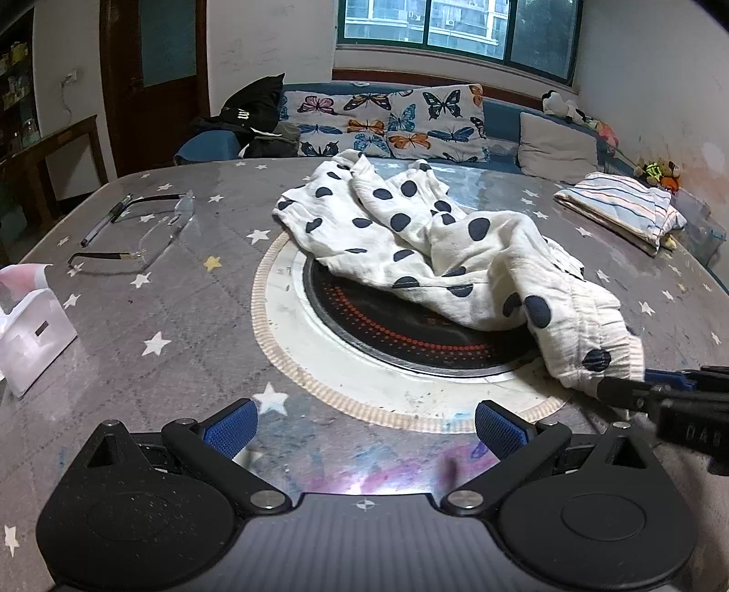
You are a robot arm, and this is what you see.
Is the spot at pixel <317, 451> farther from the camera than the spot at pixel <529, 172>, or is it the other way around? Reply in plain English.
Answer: The more distant is the spot at pixel <529, 172>.
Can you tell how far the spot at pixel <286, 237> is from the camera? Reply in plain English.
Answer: Roughly 12.8 inches from the viewpoint.
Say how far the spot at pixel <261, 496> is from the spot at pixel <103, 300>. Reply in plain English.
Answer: approx 11.5 inches
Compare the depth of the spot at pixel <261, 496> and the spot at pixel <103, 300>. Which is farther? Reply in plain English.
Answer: The spot at pixel <103, 300> is more distant.
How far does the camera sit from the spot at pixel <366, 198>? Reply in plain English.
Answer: Close to 12.6 inches.
